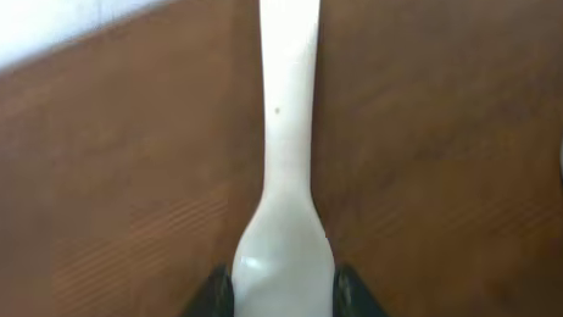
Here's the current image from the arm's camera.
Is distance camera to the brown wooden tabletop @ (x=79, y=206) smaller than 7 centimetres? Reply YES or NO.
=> NO
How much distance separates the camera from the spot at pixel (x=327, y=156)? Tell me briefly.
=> I'd say 13.1 centimetres.
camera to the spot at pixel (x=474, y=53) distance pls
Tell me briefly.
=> Close to 14.1 centimetres.
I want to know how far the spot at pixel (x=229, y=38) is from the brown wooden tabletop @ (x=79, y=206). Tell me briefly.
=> About 8.4 centimetres, straight-line.
